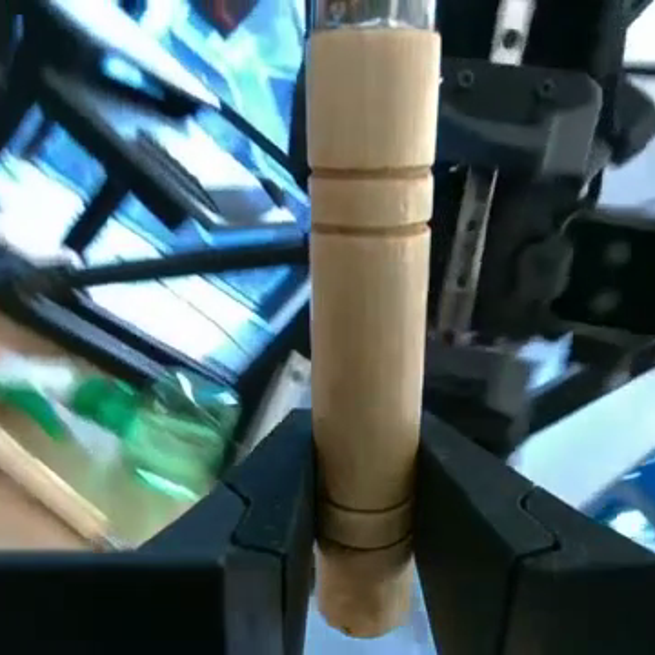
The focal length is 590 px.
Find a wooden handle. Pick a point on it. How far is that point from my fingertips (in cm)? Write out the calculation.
Where the fingertips would meet: at (356, 436), depth: about 11.0 cm
Wooden handle: at (372, 64), depth: about 7.3 cm
Forward = object depth - fingertip depth = 7.3 - 11.0 = -3.7 cm
Right of the fingertips: about -0.1 cm
Down from the fingertips: about -5.3 cm
Straight-line distance = sqrt(forward^2 + right^2 + down^2) = sqrt((-3.7)^2 + (-0.1)^2 + (-5.3)^2) = 6.5 cm
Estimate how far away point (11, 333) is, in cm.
46.0
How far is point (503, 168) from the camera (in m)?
0.192
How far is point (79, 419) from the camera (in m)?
0.438
